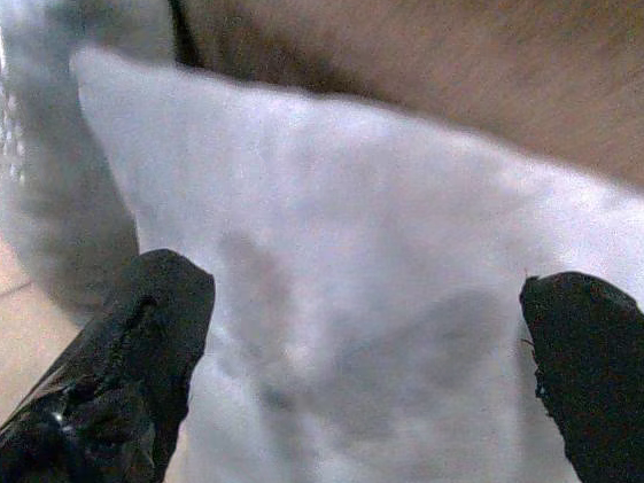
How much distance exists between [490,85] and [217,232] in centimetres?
11.2

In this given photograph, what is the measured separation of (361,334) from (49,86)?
222 mm

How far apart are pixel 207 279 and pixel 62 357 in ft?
0.128

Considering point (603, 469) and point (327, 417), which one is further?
point (327, 417)

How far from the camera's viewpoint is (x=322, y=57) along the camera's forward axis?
195mm

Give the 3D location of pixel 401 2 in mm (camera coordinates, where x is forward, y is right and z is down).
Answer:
(179, 31, -92)

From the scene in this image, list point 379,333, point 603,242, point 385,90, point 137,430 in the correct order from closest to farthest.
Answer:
1. point 137,430
2. point 603,242
3. point 379,333
4. point 385,90

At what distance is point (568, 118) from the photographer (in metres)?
0.160

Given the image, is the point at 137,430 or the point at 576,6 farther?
the point at 576,6

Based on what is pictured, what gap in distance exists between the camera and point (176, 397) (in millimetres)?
79

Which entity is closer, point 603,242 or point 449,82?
point 603,242

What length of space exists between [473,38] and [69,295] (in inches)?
15.93

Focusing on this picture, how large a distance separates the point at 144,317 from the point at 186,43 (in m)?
0.247

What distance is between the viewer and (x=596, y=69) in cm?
16.1

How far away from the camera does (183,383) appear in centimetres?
8.2

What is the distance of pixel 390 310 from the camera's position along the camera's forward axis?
0.142 metres

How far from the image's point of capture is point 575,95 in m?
0.161

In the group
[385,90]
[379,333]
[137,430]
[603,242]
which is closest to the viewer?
[137,430]

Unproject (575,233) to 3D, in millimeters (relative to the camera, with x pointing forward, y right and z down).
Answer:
(120, 66, -2)

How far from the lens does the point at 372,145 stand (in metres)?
0.139

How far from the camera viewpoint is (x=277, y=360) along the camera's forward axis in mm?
167

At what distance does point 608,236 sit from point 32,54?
0.269 meters

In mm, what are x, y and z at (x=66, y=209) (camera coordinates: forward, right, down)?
(339, -184, -23)
